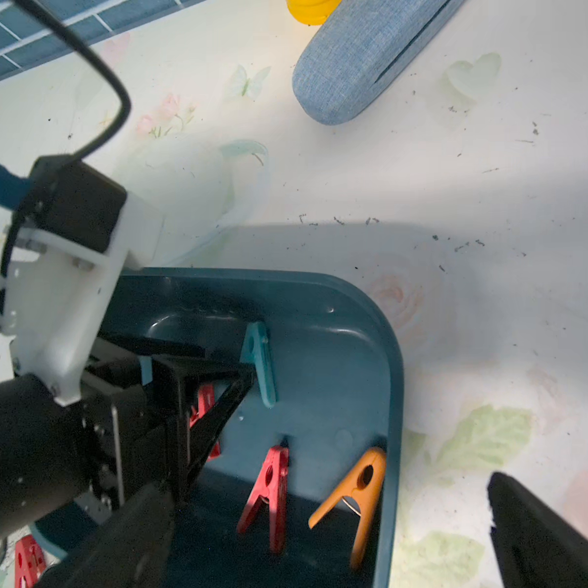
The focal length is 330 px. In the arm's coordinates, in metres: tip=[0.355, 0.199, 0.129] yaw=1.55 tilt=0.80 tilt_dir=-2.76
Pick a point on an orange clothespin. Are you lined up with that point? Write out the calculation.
Orange clothespin: pixel (360, 484)
Spot straight below the gripper: (394, 445)
Error right in the picture ≈ -0.019 m
Error up in the picture ≈ -0.020 m
Picture right, in the arm's axes = (cos(yaw), sin(yaw)) = (cos(1.55), sin(1.55)) = (0.021, 1.000)
Picture up, in the arm's axes = (-sin(yaw), cos(yaw)) = (-1.000, 0.021)
Move = error right × picture right + error up × picture up = -0.019 × (0.021, 1.000) + (-0.020) × (-1.000, 0.021) = (0.020, -0.019) m
Goal = tip + move = (0.355, 0.199) + (0.020, -0.019) = (0.375, 0.180) m
Length of the move = √(0.020² + (-0.019)²) = 0.028 m
Lined up (within 0.02 m)? 0.028 ≥ 0.02, so no
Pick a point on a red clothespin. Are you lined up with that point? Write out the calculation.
Red clothespin: pixel (268, 491)
Spot straight below the gripper: (394, 445)
Error right in the picture ≈ -0.077 m
Error up in the picture ≈ -0.029 m
Picture right, in the arm's axes = (cos(yaw), sin(yaw)) = (cos(1.55), sin(1.55)) = (0.021, 1.000)
Picture up, in the arm's axes = (-sin(yaw), cos(yaw)) = (-1.000, 0.021)
Move = error right × picture right + error up × picture up = -0.077 × (0.021, 1.000) + (-0.029) × (-1.000, 0.021) = (0.027, -0.078) m
Goal = tip + move = (0.355, 0.199) + (0.027, -0.078) = (0.382, 0.121) m
Length of the move = √(0.027² + (-0.078)²) = 0.083 m
Lined up (within 0.02 m)? 0.083 ≥ 0.02, so no
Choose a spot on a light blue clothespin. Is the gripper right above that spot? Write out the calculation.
Light blue clothespin: pixel (255, 350)
Spot straight below the gripper: (394, 445)
Error right in the picture ≈ -0.091 m
Error up in the picture ≈ 0.055 m
Picture right, in the arm's axes = (cos(yaw), sin(yaw)) = (cos(1.55), sin(1.55)) = (0.021, 1.000)
Picture up, in the arm's axes = (-sin(yaw), cos(yaw)) = (-1.000, 0.021)
Move = error right × picture right + error up × picture up = -0.091 × (0.021, 1.000) + 0.055 × (-1.000, 0.021) = (-0.057, -0.090) m
Goal = tip + move = (0.355, 0.199) + (-0.057, -0.090) = (0.298, 0.109) m
Length of the move = √((-0.057)² + (-0.090)²) = 0.107 m
Lined up (within 0.02 m)? 0.107 ≥ 0.02, so no
